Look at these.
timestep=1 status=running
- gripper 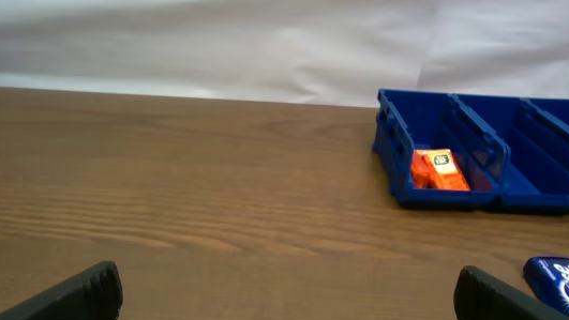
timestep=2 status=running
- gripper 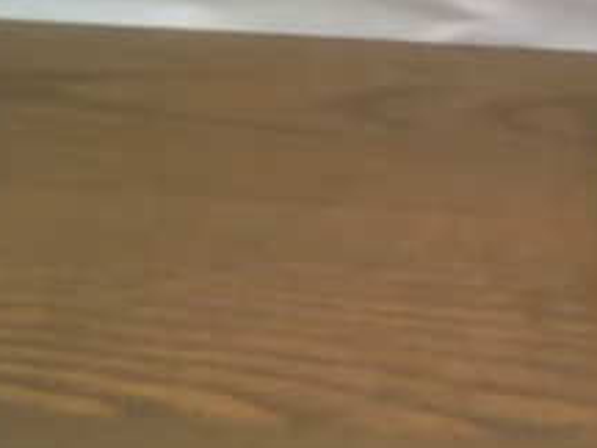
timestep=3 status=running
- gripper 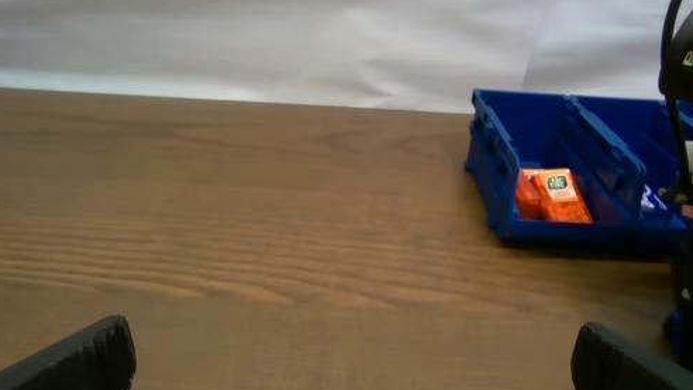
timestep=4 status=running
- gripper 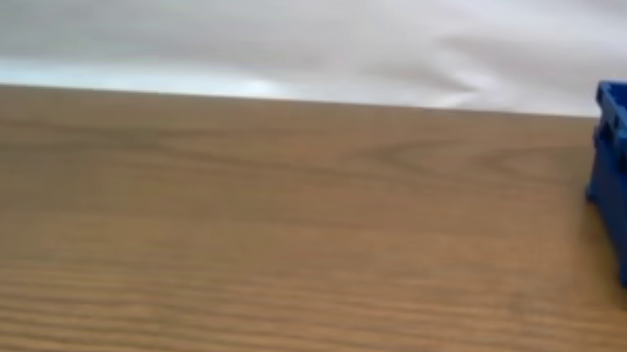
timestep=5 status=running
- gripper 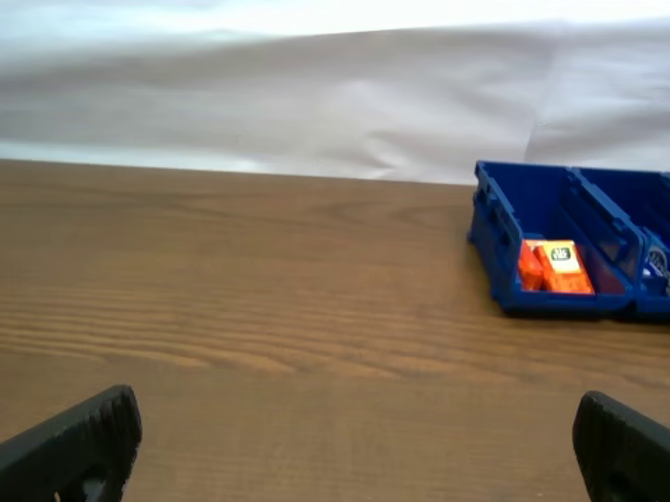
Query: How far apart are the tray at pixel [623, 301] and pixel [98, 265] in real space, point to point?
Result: Best guess: 46 cm.
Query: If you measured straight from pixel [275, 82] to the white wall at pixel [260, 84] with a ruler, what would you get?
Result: ~2 cm
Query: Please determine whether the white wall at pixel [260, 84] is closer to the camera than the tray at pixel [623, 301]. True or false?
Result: False
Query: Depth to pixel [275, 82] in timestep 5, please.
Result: Looks like 56 cm.
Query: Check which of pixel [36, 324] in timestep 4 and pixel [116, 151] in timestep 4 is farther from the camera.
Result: It's pixel [116, 151] in timestep 4.
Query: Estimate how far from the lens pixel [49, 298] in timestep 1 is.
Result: The camera is 8 cm from pixel [49, 298] in timestep 1.
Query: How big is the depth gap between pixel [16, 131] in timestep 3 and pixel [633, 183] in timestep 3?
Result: It's 16 cm farther away.
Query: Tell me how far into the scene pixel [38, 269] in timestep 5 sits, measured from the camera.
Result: I'd say 42 cm.
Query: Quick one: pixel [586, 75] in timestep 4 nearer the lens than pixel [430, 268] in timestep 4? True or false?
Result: False
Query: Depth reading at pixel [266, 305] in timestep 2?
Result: Depth: 38 cm.
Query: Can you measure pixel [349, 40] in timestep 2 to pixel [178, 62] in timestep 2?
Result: The distance is about 12 cm.
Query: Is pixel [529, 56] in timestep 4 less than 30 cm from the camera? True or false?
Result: False
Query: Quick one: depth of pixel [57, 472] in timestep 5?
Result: It's 8 cm away.
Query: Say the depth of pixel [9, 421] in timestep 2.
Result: Estimated at 33 cm.
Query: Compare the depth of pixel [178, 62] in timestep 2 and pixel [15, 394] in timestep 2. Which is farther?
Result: Pixel [178, 62] in timestep 2 is the farther one.
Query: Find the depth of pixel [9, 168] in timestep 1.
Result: That's 41 cm.
